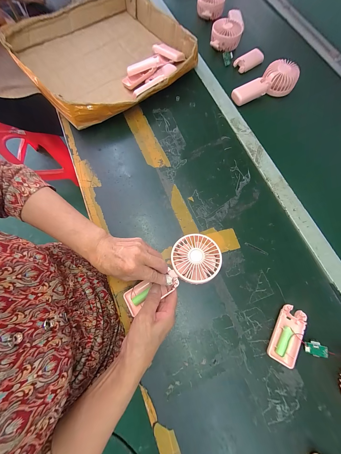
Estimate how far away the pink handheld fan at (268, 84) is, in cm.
46.5
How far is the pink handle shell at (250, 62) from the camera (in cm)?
52.0
